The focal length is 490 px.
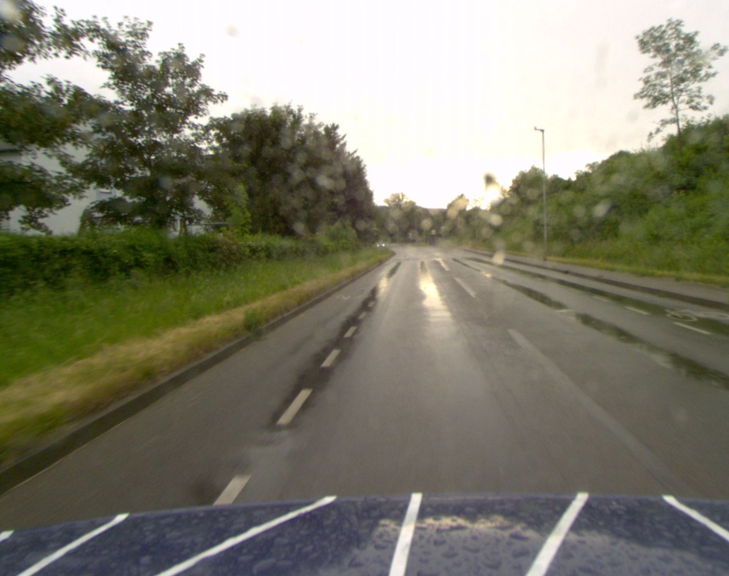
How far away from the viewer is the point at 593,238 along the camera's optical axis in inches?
1011

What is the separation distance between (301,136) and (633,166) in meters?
21.4

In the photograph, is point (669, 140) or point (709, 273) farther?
point (669, 140)

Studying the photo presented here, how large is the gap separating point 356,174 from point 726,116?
124ft

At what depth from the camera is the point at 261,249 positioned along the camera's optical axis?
2311 centimetres

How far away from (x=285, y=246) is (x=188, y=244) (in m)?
10.3

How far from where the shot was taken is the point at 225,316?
10.1 metres

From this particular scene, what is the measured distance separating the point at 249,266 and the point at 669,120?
22262mm

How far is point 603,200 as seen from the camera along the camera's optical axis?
26.3 m

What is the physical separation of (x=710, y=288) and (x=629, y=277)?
162 inches

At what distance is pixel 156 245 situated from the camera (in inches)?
560

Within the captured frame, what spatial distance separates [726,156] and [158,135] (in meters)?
24.0

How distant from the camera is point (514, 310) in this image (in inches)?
437

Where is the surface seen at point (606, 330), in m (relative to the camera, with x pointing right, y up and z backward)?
(4.28, -0.74, -8.31)

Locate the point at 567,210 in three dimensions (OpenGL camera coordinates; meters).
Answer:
(14.42, 5.43, -32.85)

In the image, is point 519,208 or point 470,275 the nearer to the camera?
point 470,275

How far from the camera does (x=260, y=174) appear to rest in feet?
94.6

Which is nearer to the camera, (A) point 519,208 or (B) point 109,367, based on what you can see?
(B) point 109,367

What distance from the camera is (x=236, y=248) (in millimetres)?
19163

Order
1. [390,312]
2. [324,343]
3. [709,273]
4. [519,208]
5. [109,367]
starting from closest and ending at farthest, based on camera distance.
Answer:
[109,367]
[324,343]
[390,312]
[709,273]
[519,208]

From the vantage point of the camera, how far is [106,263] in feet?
40.5

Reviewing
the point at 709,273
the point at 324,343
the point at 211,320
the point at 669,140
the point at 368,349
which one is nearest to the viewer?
the point at 368,349

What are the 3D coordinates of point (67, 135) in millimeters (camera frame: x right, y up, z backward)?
(-6761, 3542, -11913)
